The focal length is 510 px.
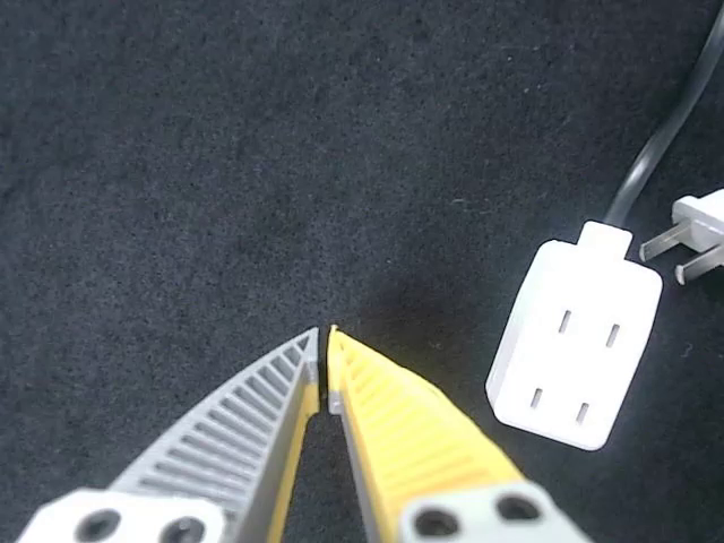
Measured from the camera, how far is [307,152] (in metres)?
0.14

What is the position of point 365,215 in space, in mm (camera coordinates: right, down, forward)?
(5, -14, 144)

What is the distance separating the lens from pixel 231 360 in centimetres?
15.1

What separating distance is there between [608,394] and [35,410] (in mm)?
161

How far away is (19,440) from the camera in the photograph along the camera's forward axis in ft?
0.51

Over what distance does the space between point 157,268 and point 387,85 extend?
0.08m

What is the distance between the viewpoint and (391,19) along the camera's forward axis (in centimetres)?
13.8

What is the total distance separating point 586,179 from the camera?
0.14 metres

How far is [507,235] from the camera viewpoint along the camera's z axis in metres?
0.14

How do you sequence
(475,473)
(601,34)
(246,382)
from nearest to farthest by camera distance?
(475,473) < (246,382) < (601,34)

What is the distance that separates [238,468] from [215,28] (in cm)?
11.4

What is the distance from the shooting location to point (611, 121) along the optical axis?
139mm

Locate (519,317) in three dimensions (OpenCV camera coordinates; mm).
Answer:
(44, 14, 135)

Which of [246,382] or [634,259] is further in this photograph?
[634,259]

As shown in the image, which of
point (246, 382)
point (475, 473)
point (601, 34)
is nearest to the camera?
point (475, 473)

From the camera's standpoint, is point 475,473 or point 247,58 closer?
point 475,473

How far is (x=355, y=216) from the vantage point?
0.475ft

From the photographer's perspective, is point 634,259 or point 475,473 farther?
point 634,259

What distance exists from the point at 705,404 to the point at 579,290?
6.1 cm

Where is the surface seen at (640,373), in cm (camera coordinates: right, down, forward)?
(8.3, 3.1, 14.7)

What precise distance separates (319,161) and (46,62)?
81 millimetres

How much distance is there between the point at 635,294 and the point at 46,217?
0.16 meters

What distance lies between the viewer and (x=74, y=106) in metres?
0.14
